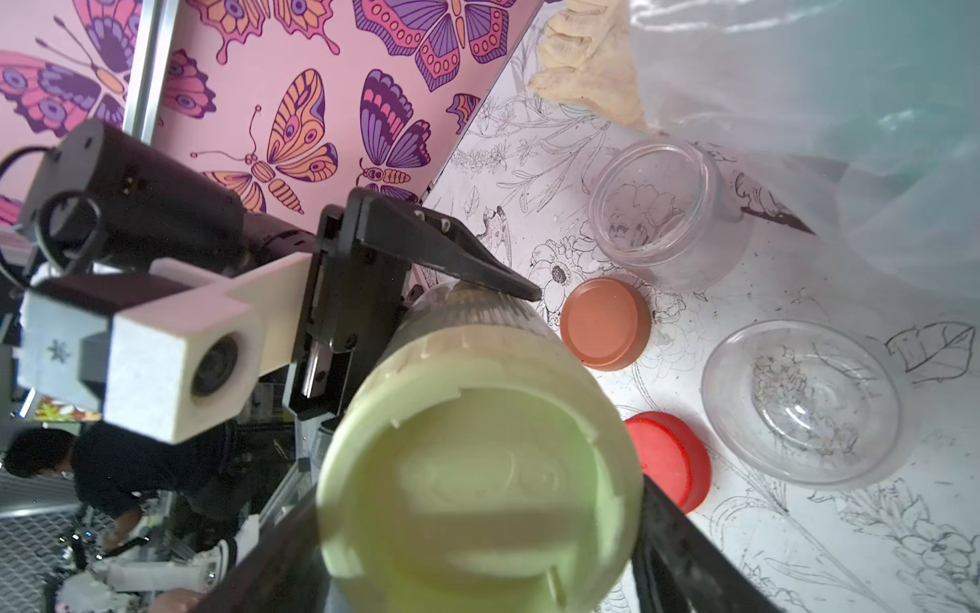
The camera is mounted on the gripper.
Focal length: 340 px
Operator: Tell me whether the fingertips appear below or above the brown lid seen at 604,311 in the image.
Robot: below
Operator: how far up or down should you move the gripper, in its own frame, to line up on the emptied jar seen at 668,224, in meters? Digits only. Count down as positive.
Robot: -0.031
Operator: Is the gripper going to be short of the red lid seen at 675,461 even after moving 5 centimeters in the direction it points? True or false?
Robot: true
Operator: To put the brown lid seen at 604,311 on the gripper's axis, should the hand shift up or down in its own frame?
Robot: down
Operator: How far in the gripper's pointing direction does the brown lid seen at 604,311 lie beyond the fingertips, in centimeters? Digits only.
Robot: 22.4
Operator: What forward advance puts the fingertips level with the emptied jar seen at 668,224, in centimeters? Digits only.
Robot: 15.4
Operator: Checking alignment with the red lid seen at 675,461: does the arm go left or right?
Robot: right
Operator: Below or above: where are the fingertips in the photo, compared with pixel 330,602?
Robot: above
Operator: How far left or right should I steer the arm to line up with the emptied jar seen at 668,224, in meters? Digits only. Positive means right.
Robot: 0.117
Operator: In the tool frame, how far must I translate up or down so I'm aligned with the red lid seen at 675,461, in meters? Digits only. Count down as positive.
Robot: 0.120
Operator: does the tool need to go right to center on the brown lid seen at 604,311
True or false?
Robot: true
